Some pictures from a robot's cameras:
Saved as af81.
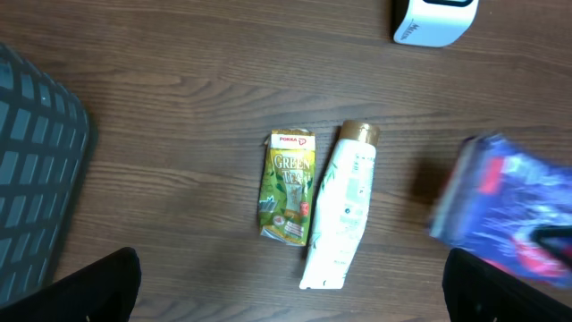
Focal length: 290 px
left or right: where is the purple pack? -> right
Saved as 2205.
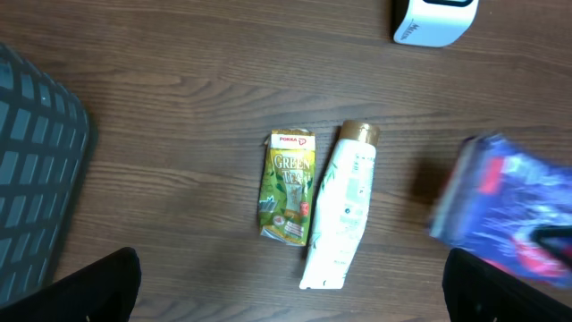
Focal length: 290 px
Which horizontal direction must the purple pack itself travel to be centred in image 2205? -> left
